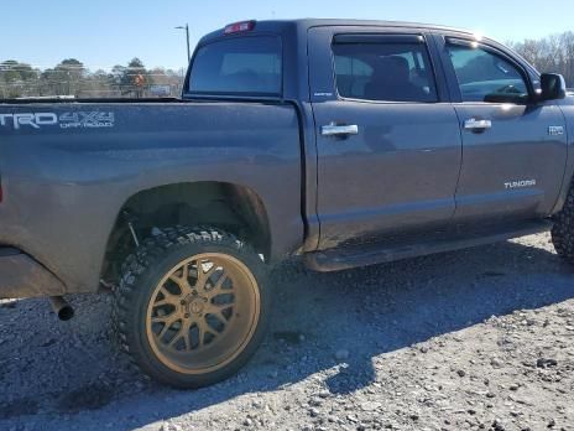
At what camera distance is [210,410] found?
310cm

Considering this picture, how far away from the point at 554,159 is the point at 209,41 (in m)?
2.91

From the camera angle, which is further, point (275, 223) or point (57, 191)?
point (275, 223)

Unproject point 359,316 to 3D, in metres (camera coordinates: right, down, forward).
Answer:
(0.52, 0.72, 4.28)

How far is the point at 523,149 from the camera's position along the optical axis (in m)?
4.56

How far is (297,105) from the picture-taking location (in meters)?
3.54

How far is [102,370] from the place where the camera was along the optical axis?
3.52 metres

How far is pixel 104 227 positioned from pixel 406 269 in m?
2.98

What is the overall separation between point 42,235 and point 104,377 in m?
1.01

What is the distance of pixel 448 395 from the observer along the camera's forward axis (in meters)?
3.19

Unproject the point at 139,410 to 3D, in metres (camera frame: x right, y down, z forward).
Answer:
(-0.77, 1.01, 3.10)

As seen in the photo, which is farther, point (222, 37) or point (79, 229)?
point (222, 37)

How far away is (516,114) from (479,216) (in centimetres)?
84

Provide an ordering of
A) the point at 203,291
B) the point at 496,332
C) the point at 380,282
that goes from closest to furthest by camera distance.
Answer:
the point at 203,291 → the point at 496,332 → the point at 380,282

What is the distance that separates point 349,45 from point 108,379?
8.45ft

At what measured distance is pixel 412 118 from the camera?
13.0 feet

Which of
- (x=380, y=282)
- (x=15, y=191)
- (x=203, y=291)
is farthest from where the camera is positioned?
(x=380, y=282)

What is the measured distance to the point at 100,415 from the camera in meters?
3.05

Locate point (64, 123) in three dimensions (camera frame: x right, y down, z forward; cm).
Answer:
(-107, -44, 286)

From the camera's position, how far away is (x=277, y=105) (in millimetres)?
3496

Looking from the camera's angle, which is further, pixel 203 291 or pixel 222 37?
pixel 222 37

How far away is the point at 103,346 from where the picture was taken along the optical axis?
3822 mm

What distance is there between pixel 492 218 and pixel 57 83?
2379 centimetres
